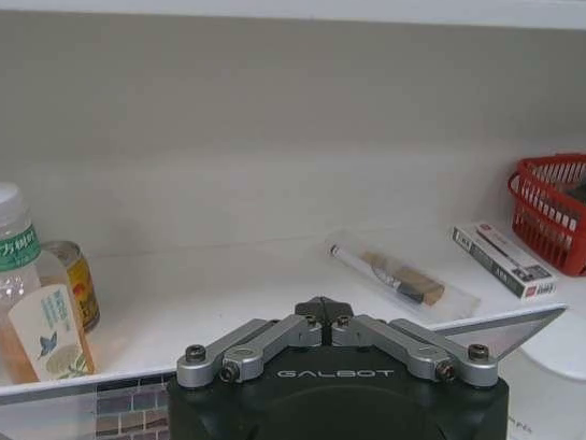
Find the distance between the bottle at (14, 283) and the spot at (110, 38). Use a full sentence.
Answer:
From the bottle at (14, 283) to the spot at (110, 38) it is 10.6 in.
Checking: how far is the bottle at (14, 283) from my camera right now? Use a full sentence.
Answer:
From the lens, the bottle at (14, 283) is about 12.7 in away.
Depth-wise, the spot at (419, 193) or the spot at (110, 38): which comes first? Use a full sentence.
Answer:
Depth-wise, of the spot at (419, 193) and the spot at (110, 38), the nearer is the spot at (110, 38).
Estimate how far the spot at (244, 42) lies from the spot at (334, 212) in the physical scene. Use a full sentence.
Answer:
The 3D distance between the spot at (334, 212) and the spot at (244, 42) comes to 10.6 in.
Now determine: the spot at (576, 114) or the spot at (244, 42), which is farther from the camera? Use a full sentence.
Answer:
In terms of distance to the camera, between the spot at (576, 114) and the spot at (244, 42) the larger belongs to the spot at (576, 114).
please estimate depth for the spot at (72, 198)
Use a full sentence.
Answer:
The image puts the spot at (72, 198) at a depth of 20.7 in.
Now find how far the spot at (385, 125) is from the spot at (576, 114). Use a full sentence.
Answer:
The spot at (576, 114) and the spot at (385, 125) are 12.7 in apart.
